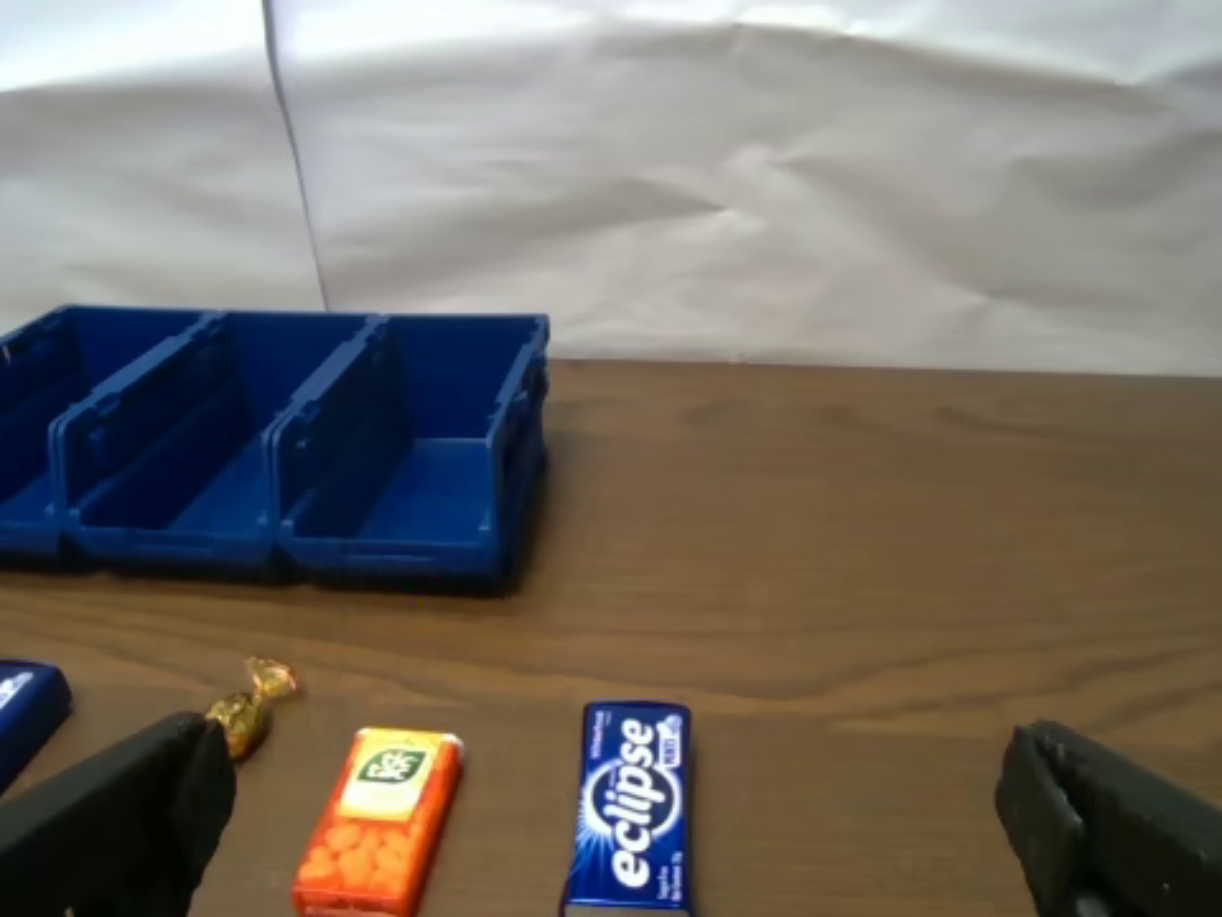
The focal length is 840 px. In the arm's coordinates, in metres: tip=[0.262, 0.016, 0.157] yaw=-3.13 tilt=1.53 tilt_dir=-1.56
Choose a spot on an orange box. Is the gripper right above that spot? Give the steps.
Orange box: at (362, 869)
Spot straight below the gripper: below the image
Error right in the image ≈ -0.083 m
Error up in the image ≈ 0.083 m
Image right, in the arm's axes = (cos(yaw), sin(yaw)) = (cos(-3.13), sin(-3.13)) = (-1.000, -0.012)
Image up, in the arm's axes = (-sin(yaw), cos(yaw)) = (0.012, -1.000)
Move = error right × image right + error up × image up = -0.083 × (-1.000, -0.012) + 0.083 × (0.012, -1.000) = (0.084, -0.082) m
Target = tip + move = (0.262, 0.016) + (0.084, -0.082) = (0.346, -0.066) m
Length of the move = √(0.084² + (-0.082)²) = 0.117 m
Lined up (within 0.02 m)? 0.117 ≥ 0.02, so no
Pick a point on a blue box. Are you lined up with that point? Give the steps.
Blue box: at (630, 867)
Spot straight below the gripper: below the image
Error right in the image ≈ -0.002 m
Error up in the image ≈ 0.081 m
Image right, in the arm's axes = (cos(yaw), sin(yaw)) = (cos(-3.13), sin(-3.13)) = (-1.000, -0.012)
Image up, in the arm's axes = (-sin(yaw), cos(yaw)) = (0.012, -1.000)
Move = error right × image right + error up × image up = -0.002 × (-1.000, -0.012) + 0.081 × (0.012, -1.000) = (0.003, -0.081) m
Target = tip + move = (0.262, 0.016) + (0.003, -0.081) = (0.265, -0.065) m
Length of the move = √(0.003² + (-0.081)²) = 0.081 m
Lined up (within 0.02 m)? 0.081 ≥ 0.02, so no
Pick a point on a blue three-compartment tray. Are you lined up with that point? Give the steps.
Blue three-compartment tray: at (148, 436)
Spot straight below the gripper: below the image
Error right in the image ≈ -0.248 m
Error up in the image ≈ 0.294 m
Image right, in the arm's axes = (cos(yaw), sin(yaw)) = (cos(-3.13), sin(-3.13)) = (-1.000, -0.012)
Image up, in the arm's axes = (-sin(yaw), cos(yaw)) = (0.012, -1.000)
Move = error right × image right + error up × image up = -0.248 × (-1.000, -0.012) + 0.294 × (0.012, -1.000) = (0.252, -0.291) m
Target = tip + move = (0.262, 0.016) + (0.252, -0.291) = (0.514, -0.275) m
Length of the move = √(0.252² + (-0.291)²) = 0.385 m
Lined up (within 0.02 m)? 0.385 ≥ 0.02, so no
